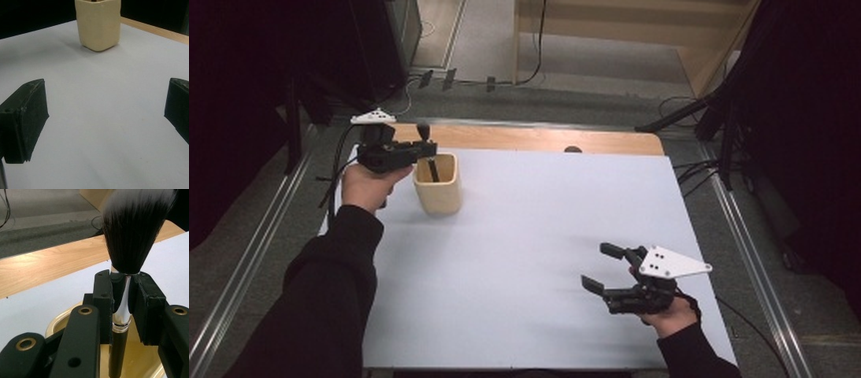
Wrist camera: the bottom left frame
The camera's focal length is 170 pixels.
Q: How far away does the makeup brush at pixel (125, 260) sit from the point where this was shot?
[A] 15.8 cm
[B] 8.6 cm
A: [B]
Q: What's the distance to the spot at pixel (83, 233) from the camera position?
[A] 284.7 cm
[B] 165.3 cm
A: [B]
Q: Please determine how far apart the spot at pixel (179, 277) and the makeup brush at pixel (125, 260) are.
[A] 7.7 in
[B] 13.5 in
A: [B]
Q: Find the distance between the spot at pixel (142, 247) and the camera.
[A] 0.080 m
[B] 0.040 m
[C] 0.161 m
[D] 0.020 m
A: [A]
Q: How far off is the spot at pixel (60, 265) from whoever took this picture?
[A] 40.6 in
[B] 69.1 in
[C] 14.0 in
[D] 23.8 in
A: [C]
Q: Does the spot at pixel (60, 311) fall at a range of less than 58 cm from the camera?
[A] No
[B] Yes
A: [B]
